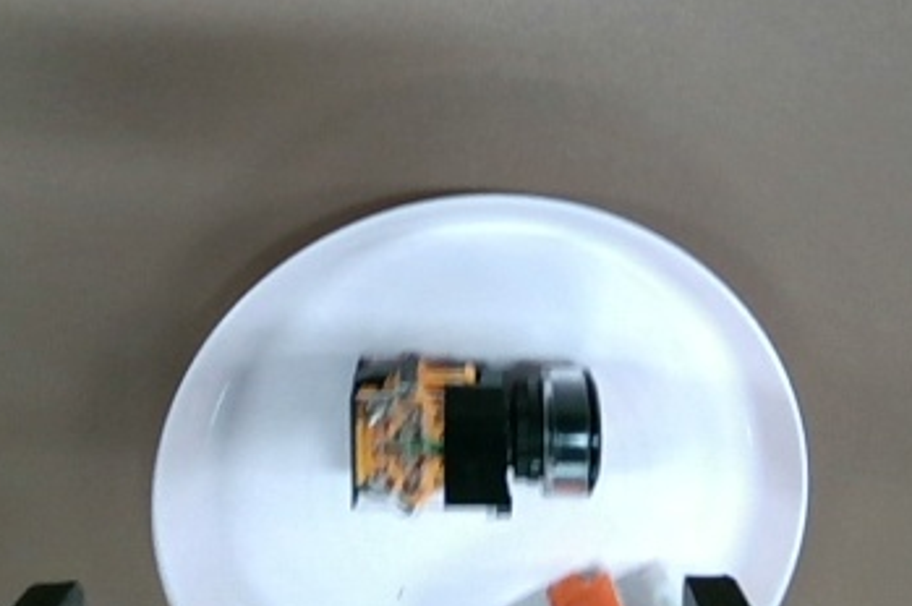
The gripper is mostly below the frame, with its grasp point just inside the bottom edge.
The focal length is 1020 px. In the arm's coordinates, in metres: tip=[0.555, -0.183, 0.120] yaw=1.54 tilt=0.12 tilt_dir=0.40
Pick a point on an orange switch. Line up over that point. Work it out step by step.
Orange switch: pixel (469, 437)
Spot straight below the gripper: (384, 342)
Offset right in the image ≈ 0.022 m
Offset up in the image ≈ -0.019 m
Image right, in the arm's axes = (cos(yaw), sin(yaw)) = (cos(1.54), sin(1.54)) = (0.031, 1.000)
Image up, in the arm's axes = (-sin(yaw), cos(yaw)) = (-1.000, 0.031)
Move = offset right × image right + offset up × image up = 0.022 × (0.031, 1.000) + (-0.019) × (-1.000, 0.031) = (0.020, 0.021) m
Target = tip + move = (0.555, -0.183) + (0.020, 0.021) = (0.575, -0.162) m
Distance to move = √(0.020² + 0.021²) = 0.029 m
Lined up before moving (within 0.02 m)? 0.029 ≥ 0.02, so no
